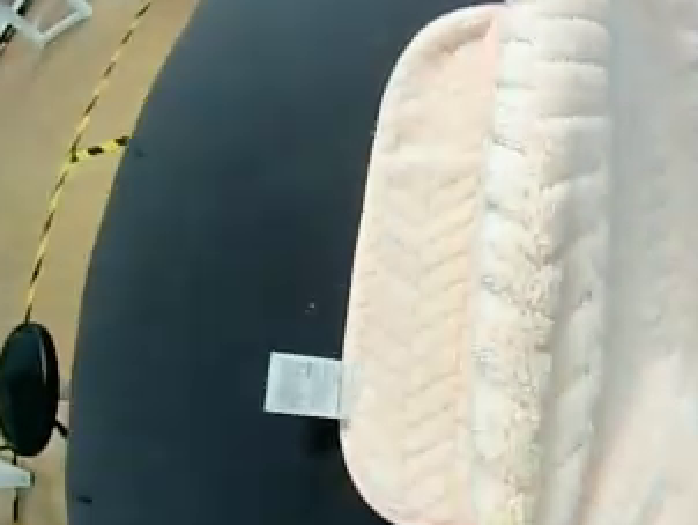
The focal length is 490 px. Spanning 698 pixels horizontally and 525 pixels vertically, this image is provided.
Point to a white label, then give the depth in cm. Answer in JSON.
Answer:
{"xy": [301, 387], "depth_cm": 25.7}

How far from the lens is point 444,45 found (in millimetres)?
301

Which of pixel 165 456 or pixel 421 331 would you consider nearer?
pixel 421 331

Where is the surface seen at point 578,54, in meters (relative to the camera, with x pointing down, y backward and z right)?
(-0.067, -0.129, 0.063)

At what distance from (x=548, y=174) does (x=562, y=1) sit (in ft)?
0.220

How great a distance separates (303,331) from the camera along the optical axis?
27.5cm

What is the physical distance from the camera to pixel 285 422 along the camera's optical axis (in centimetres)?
26.4

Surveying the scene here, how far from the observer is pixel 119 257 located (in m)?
0.351

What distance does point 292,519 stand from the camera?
0.246m

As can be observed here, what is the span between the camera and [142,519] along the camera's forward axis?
0.283 metres

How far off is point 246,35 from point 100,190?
1.385m

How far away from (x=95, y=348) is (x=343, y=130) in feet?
0.767

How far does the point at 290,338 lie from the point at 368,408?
0.209ft

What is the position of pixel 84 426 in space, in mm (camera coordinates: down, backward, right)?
(105, -323, -211)

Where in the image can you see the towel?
[551, 269]

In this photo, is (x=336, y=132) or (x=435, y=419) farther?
(x=336, y=132)

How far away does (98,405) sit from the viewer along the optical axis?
1.054ft

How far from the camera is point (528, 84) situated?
0.413 feet

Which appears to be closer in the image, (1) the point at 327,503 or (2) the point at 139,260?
(1) the point at 327,503
